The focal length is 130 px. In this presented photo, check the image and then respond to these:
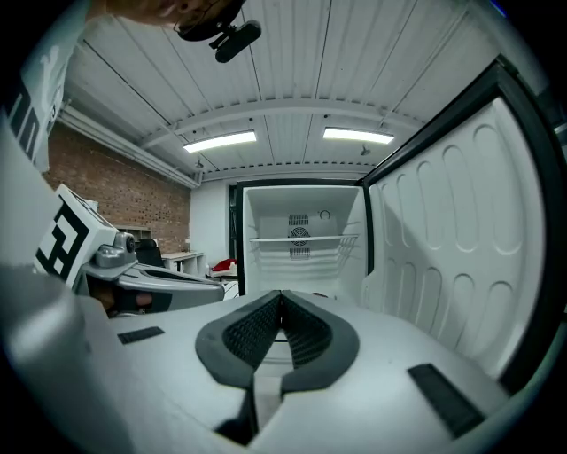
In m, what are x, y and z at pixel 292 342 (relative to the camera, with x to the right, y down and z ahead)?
(0.010, 0.093, 0.086)

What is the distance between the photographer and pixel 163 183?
2.614 meters

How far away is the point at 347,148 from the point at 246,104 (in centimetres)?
235.9

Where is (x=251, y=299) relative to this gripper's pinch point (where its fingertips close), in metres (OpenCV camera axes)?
(-0.015, 0.002, -0.015)

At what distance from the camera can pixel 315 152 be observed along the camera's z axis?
9.561 ft

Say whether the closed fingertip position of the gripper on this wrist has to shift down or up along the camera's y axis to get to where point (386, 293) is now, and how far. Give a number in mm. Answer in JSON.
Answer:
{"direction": "down", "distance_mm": 116}

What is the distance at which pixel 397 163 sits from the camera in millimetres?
217

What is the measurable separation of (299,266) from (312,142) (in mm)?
2824

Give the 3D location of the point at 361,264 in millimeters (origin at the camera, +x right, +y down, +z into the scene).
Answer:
(269, 129, 396)

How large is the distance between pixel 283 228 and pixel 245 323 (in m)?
0.533

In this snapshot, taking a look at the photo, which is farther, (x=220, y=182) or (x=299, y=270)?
(x=220, y=182)

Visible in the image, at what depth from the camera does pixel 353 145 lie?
8.400 ft

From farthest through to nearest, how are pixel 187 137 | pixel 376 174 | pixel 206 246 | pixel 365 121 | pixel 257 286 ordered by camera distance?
pixel 206 246 → pixel 187 137 → pixel 365 121 → pixel 257 286 → pixel 376 174

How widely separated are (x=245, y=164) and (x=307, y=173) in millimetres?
1773

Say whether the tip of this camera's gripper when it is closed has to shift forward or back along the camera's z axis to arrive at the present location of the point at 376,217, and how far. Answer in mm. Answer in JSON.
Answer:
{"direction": "forward", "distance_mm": 204}

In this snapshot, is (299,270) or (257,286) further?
(299,270)

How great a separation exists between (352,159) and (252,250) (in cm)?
386.0

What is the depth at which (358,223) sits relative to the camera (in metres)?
0.415

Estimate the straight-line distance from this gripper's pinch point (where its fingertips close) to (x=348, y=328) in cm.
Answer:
6.7

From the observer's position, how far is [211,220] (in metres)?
3.583

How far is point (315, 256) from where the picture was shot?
591 millimetres

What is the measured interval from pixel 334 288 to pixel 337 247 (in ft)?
0.643

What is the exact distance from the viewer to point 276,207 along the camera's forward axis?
0.581m

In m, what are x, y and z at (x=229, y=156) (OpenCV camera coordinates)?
(-1.230, -1.677, 2.917)

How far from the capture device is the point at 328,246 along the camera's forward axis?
23.28 inches

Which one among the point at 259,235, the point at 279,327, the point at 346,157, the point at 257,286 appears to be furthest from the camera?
the point at 346,157
